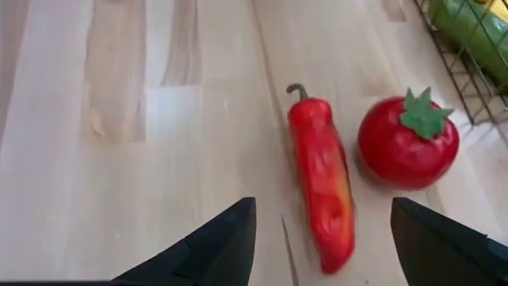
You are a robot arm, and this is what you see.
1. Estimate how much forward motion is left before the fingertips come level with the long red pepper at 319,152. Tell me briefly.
Around 11.2 centimeters to go.
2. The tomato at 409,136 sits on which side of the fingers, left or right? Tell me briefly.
Going by the photo, right.
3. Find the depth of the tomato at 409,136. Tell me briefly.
20.9 centimeters.
